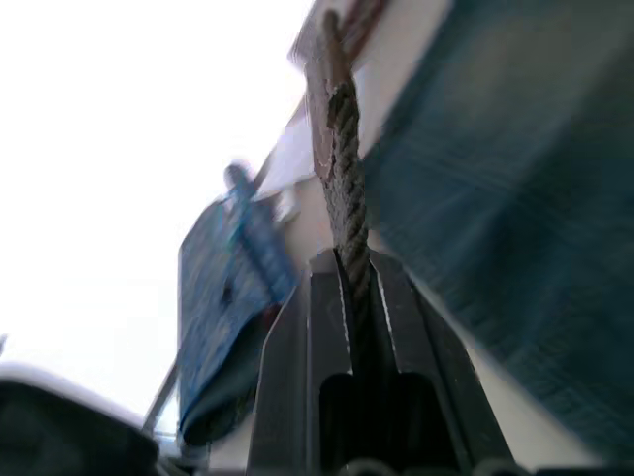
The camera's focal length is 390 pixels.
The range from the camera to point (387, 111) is 0.377m.
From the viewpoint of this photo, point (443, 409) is 0.057m away.
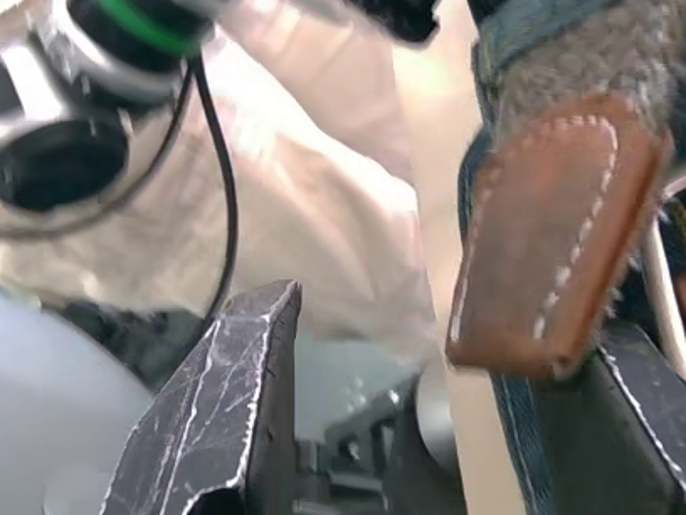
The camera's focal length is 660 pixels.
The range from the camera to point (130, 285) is 0.576m.
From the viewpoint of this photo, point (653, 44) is 0.074m away.
